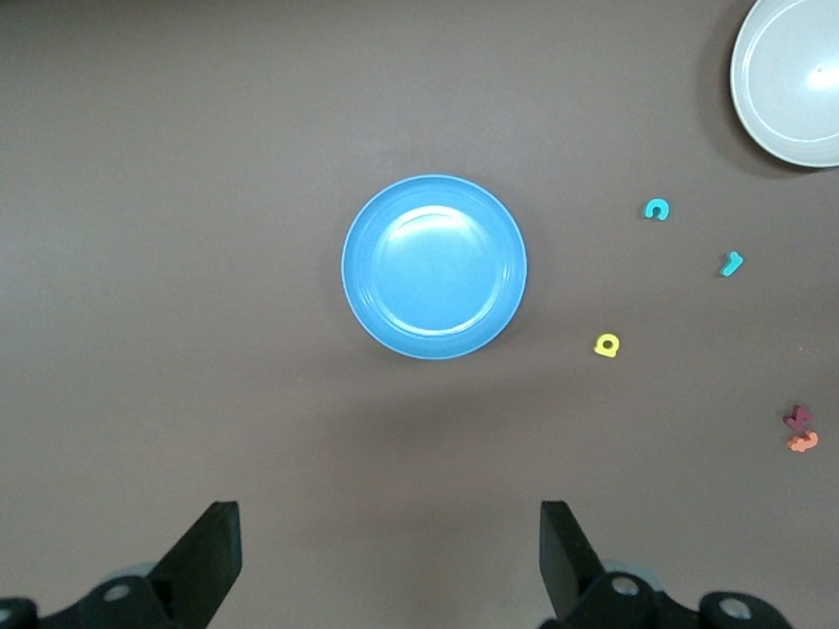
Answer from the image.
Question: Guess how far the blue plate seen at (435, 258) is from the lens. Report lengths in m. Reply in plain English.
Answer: Somewhere near 0.558 m.

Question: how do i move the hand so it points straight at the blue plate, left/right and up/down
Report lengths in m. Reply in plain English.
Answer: 0.023 m right and 0.095 m up, roughly.

